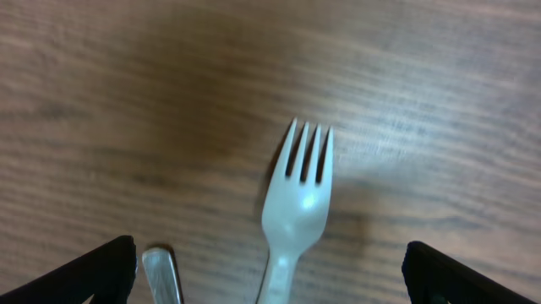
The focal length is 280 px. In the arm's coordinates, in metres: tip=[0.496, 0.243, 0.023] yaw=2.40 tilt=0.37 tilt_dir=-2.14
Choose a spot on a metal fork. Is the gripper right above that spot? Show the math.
Metal fork: at (296, 209)
Going straight down, the gripper lands at: (272, 231)
Gap right in the picture ≈ 0.010 m
Gap up in the picture ≈ 0.009 m
Picture right, in the arm's axes = (cos(yaw), sin(yaw)) = (cos(2.40), sin(2.40)) = (-0.737, 0.675)
Picture up, in the arm's axes = (-sin(yaw), cos(yaw)) = (-0.675, -0.737)
Move = gap right * picture right + gap up * picture up = 0.010 * (-0.737, 0.675) + 0.009 * (-0.675, -0.737) = (-0.013, 0.000) m
Goal = tip + move = (0.496, 0.243) + (-0.013, 0.000) = (0.483, 0.243) m
Length of the move = sqrt((-0.013)^2 + 0.000^2) = 0.013 m
Lined up (within 0.02 m)? 0.013 < 0.02, so yes
